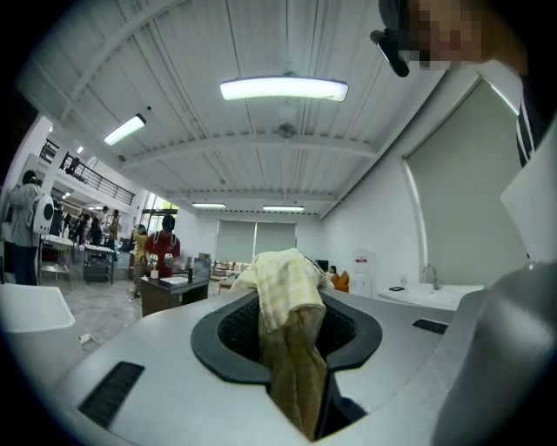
Q1. So is point (318,134) further from the camera than 2.3m, would you say? Yes or no?
A1. No.

Q2. So is point (375,267) further from the camera than 4.7m, would you say? Yes or no?
A2. No.

Q3. So is point (317,159) further from the camera than 1m, would you say? Yes or no?
A3. Yes.

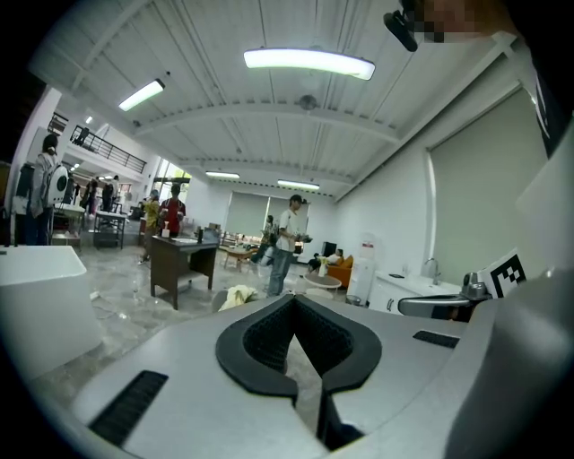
Q4. So is point (334,225) further from the camera than 3m, would you say? Yes or no?
A4. Yes.

Q5. So is the garment @ (236,294) further from the camera than 0.74m, would you say? Yes or no?
A5. No.

Q6. So is point (224,116) further from the camera than 3.6m, would you say? Yes or no?
A6. No.

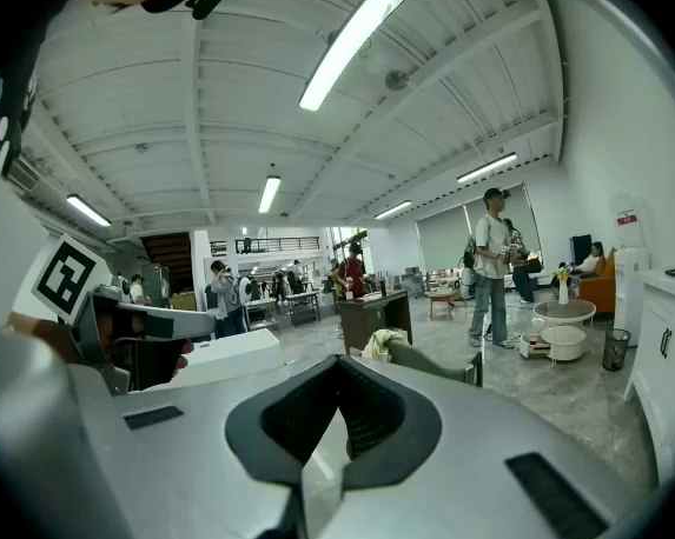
Q7. So is the clothing @ (378,344) further from the camera than 1m, would you say? Yes or no?
A7. No.

Q8. So is point (410,230) further from the camera than 7m, would you say? Yes or no?
A8. No.

Q9. So is point (481,268) further from the camera than 0.6m, would you say? Yes or no?
A9. Yes.

